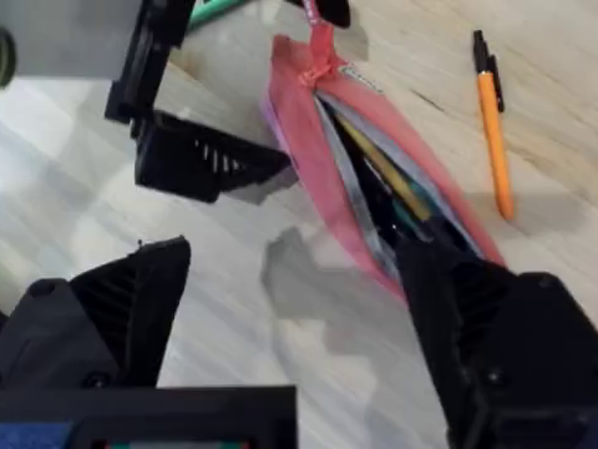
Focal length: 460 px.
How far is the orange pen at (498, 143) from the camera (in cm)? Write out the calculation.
True span ≈ 14.4 cm
Opposite edges: (480, 31), (510, 218)
Span in the image = √((510 − 480)² + (218 − 31)²) = 189 px
Depth = focal length × true span ÷ span in the image = 460 × 14.4 ÷ 189 = 35.0 cm
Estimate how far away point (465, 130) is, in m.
0.356
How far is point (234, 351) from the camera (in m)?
0.395
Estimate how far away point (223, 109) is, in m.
0.392
